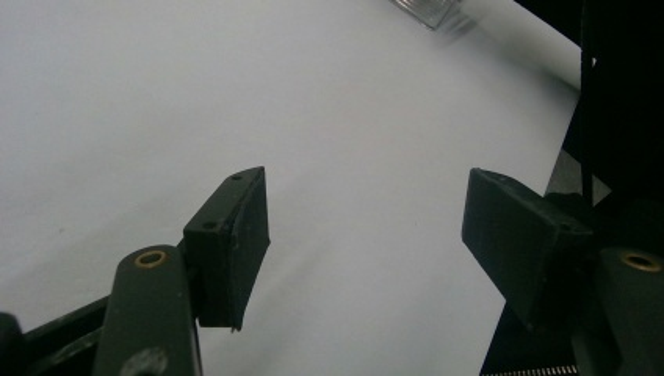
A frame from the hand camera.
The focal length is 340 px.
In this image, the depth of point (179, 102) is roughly 19.7 cm.
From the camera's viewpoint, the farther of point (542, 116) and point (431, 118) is point (542, 116).
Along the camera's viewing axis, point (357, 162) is 21.9 cm out.
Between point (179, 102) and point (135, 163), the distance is 4.9 cm.
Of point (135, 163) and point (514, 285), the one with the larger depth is point (135, 163).
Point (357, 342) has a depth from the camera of 15.9 cm.
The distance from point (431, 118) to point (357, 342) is 18.3 cm.
